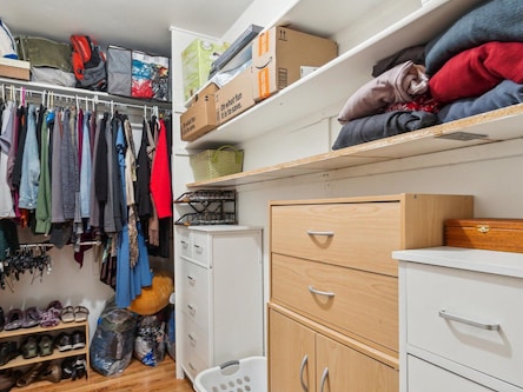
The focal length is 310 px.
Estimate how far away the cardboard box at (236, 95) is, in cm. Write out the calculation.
Edges: (251, 65), (218, 125)
Physical size parallel to the image plane ≈ 34.3 cm
Apparent size = sqrt((251 - 218)^2 + (125 - 65)^2) = 68 px
Depth = focal length * physical size / apparent size = 310 * 34.3 / 68 = 156.4 cm
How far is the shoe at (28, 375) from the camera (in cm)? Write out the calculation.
Edges: (16, 384), (43, 364)
Physical size parallel to the image plane ≈ 24.5 cm
Apparent size = sqrt((43 - 16)^2 + (384 - 364)^2) = 34 px
Depth = focal length * physical size / apparent size = 310 * 24.5 / 34 = 223.4 cm
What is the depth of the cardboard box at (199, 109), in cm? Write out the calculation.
Edges: (214, 83), (182, 140)
Physical size parallel to the image plane ≈ 39.4 cm
Apparent size = sqrt((214 - 182)^2 + (140 - 83)^2) = 65 px
Depth = focal length * physical size / apparent size = 310 * 39.4 / 65 = 187.9 cm
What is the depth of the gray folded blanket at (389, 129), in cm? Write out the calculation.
Edges: (334, 141), (437, 116)
Physical size parallel to the image plane ≈ 30.7 cm
Apparent size = sqrt((437 - 334)^2 + (141 - 116)^2) = 106 px
Depth = focal length * physical size / apparent size = 310 * 30.7 / 106 = 89.8 cm
